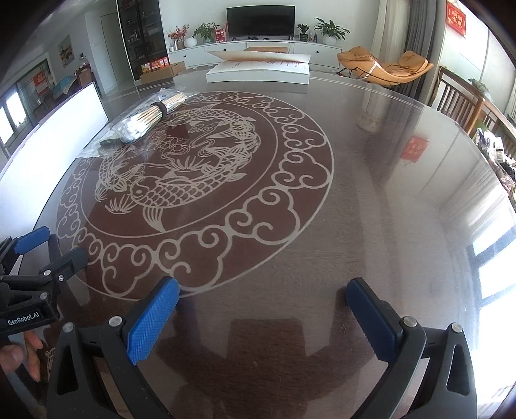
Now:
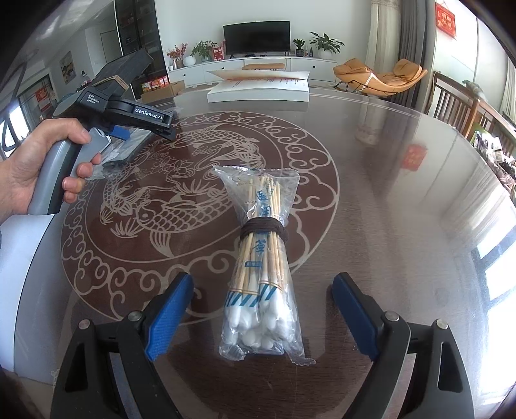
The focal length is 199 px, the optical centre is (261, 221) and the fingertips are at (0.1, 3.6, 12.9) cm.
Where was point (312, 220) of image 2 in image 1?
[304, 198]
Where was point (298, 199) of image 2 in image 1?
[291, 177]
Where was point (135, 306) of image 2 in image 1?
[126, 280]
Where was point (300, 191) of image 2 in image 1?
[293, 170]
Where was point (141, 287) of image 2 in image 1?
[133, 261]
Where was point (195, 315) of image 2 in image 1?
[185, 289]
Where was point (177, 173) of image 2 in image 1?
[172, 150]
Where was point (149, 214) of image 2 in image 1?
[143, 190]
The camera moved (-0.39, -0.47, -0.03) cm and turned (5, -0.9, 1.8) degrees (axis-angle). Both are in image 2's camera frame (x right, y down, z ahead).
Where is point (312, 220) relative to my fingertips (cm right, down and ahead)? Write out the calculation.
Match in image 1: (304, 198)
Lens distortion: small
Corrected for the turn = (304, 198) rotated by (-5, 0.9, -1.8) degrees = (307, 214)
Shift in y = 214 - 220 = -6 px, too small to triangulate
Estimated depth ~ 15.2 cm
Right of the camera = (x - centre x) * depth / focal length = (312 - 261) * 15.2 / 199 = 3.9 cm
Down from the camera = (y - centre y) * depth / focal length = (220 - 221) * 15.2 / 199 = -0.1 cm
From the fingertips = (right, down, depth) - fingertips = (3.9, -0.1, 15.2) - (0.1, 3.6, 12.9) = (3.8, -3.7, 2.3) cm
Between the fingers? no
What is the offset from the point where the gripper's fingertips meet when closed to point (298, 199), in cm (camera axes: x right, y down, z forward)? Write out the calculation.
Match in image 1: (291, 177)
Lens distortion: small
Corrected for the turn = (291, 177) rotated by (-5, 0.9, -1.8) degrees = (293, 194)
Shift in x = 293 - 298 = -5 px, too small to triangulate
Estimated depth ~ 16.7 cm
Right of the camera = (x - centre x) * depth / focal length = (298 - 261) * 16.7 / 199 = 3.1 cm
Down from the camera = (y - centre y) * depth / focal length = (199 - 221) * 16.7 / 199 = -1.8 cm
From the fingertips = (right, down, depth) - fingertips = (3.1, -1.8, 16.7) - (0.1, 3.6, 12.9) = (3.0, -5.4, 3.8) cm
Between the fingers? no
